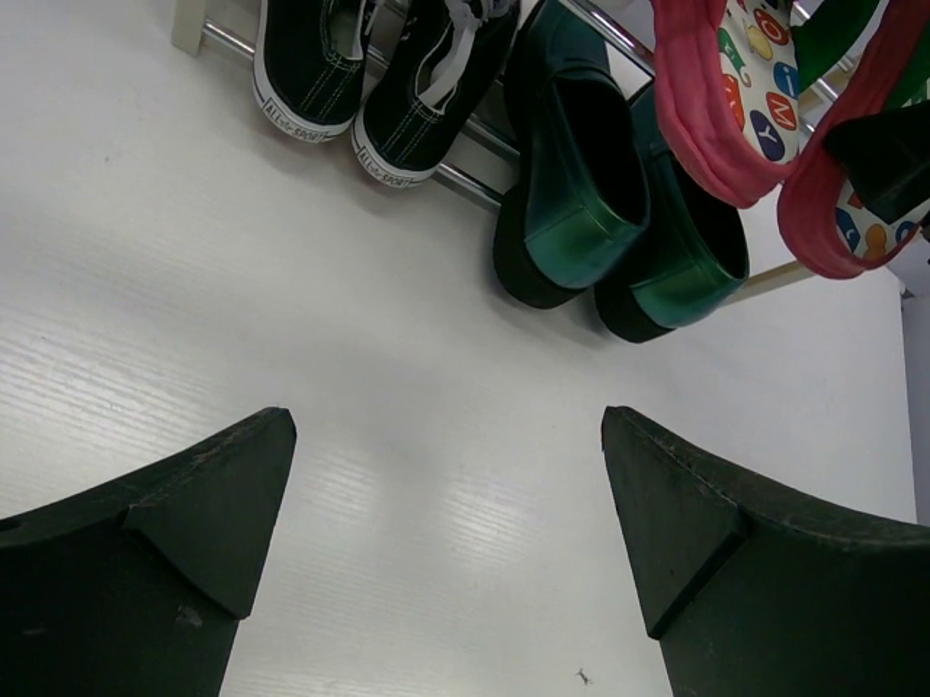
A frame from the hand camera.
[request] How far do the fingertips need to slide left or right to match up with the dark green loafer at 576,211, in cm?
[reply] 7.3cm right.
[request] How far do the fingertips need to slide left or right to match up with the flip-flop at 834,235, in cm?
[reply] 20.5cm right.
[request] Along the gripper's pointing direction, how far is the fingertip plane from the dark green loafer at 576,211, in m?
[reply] 0.211m.
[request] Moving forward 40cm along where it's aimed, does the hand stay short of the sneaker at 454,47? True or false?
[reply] False.
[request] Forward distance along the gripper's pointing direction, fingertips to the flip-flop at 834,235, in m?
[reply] 0.161m.
